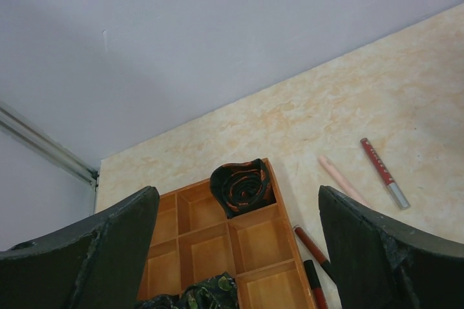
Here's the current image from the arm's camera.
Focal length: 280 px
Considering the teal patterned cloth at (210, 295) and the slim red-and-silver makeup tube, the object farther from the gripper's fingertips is the slim red-and-silver makeup tube.
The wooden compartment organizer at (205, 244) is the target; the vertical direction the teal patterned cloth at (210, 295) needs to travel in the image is up.
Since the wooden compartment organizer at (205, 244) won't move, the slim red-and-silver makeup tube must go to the left in the image to meet it.
